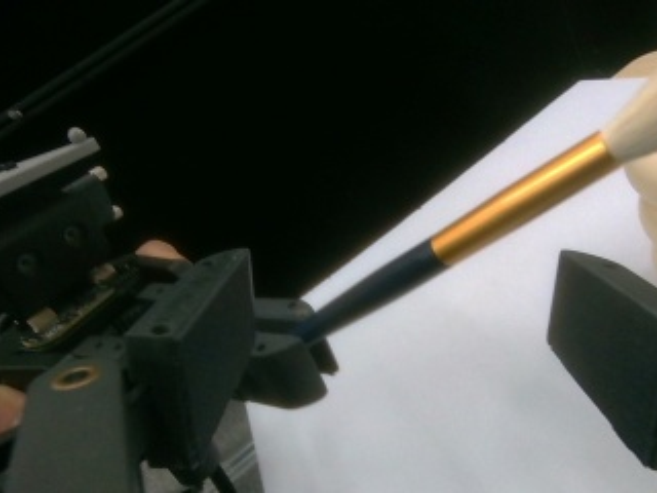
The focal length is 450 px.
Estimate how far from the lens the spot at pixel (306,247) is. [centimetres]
133.6

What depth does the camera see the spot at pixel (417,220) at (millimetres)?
465

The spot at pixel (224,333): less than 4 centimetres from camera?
No

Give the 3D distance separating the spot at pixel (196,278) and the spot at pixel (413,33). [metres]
1.242

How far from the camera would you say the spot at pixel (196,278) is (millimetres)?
87

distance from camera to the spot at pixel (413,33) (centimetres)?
116.2

